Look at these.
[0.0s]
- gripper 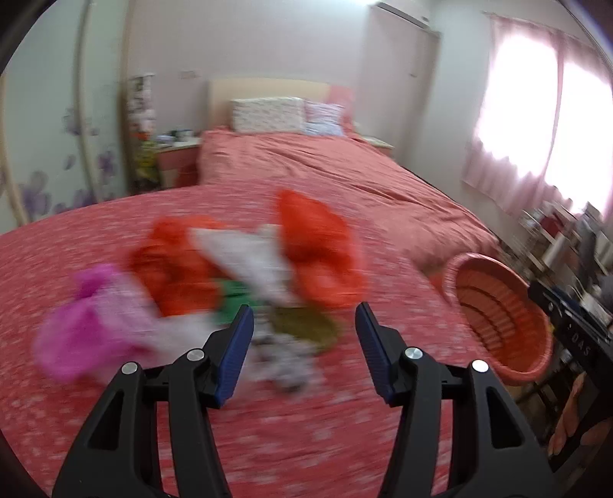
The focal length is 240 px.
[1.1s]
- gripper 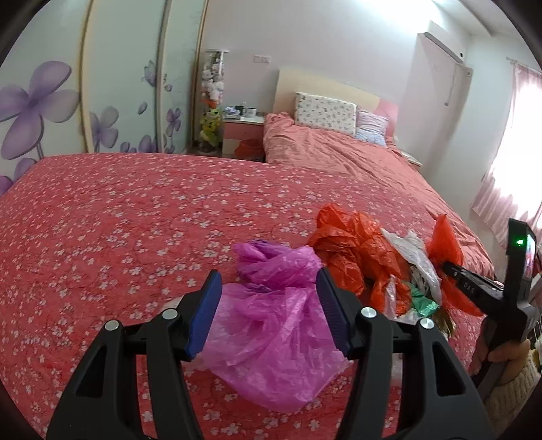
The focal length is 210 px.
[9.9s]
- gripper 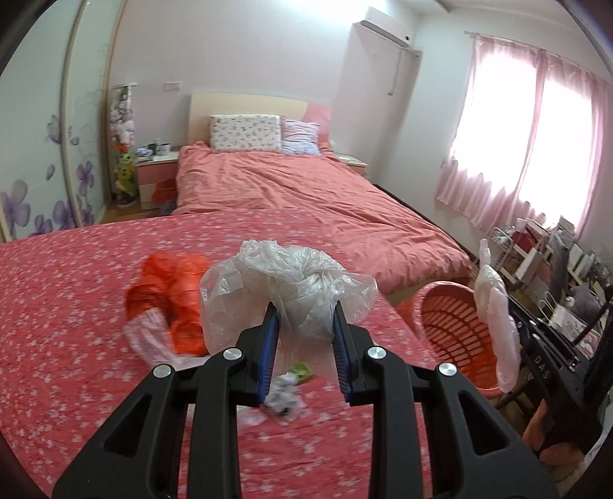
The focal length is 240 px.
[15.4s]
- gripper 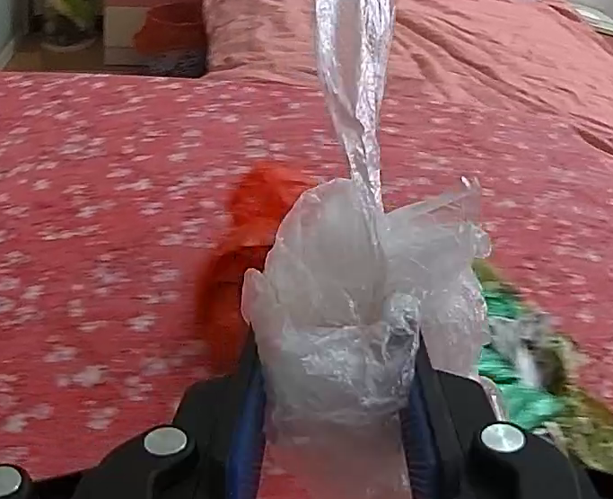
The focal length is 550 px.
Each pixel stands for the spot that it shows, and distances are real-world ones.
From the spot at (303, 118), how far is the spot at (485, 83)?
98.6 cm.

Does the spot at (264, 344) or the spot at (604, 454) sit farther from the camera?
The spot at (604, 454).

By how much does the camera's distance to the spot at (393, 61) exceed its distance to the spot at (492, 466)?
111.8 cm.

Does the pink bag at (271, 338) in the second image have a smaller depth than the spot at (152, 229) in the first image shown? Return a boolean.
True

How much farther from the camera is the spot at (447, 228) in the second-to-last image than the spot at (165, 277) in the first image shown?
220.6 cm.

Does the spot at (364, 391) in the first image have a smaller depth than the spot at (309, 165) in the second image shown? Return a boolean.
True

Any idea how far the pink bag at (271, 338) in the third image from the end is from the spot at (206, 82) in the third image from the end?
225.0 cm.

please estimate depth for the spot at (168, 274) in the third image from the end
19.6 cm.

